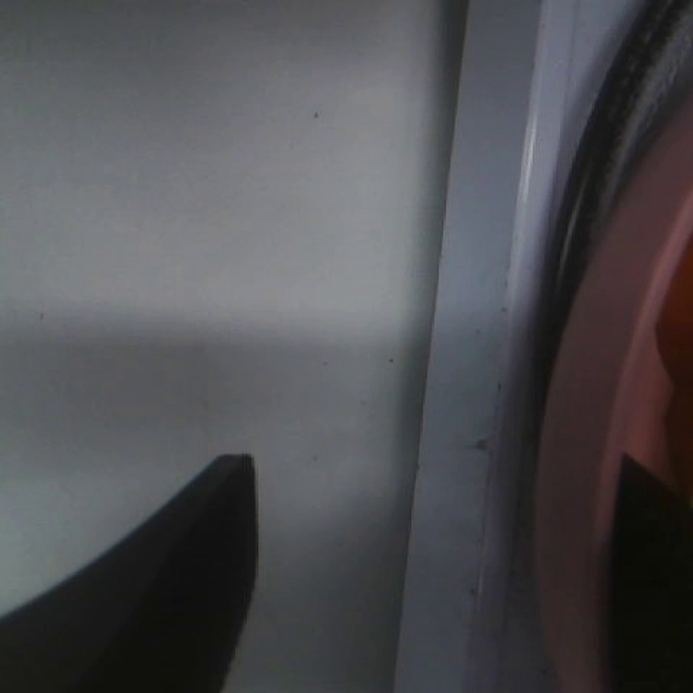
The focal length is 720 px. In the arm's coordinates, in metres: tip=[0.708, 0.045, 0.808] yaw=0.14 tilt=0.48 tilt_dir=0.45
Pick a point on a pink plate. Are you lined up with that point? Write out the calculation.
Pink plate: at (599, 435)
Spot straight below the gripper: (296, 395)
Offset right in the image ~ 0.024 m
Offset up in the image ~ 0.014 m (measured parallel to the ground, though from here the point appears below the landing spot)
Image right, in the arm's axes = (cos(yaw), sin(yaw)) = (cos(0.14), sin(0.14)) = (0.990, 0.140)
Image up, in the arm's axes = (-sin(yaw), cos(yaw)) = (-0.140, 0.990)
Move = offset right * image right + offset up * image up = 0.024 * (0.990, 0.140) + 0.014 * (-0.140, 0.990) = (0.022, 0.017) m
New position = tip + move = (0.708, 0.045) + (0.022, 0.017) = (0.730, 0.062) m
Length of the move = sqrt(0.022**2 + 0.017**2) = 0.028 m
Lined up (within 0.02 m)? 0.028 >= 0.02, so no
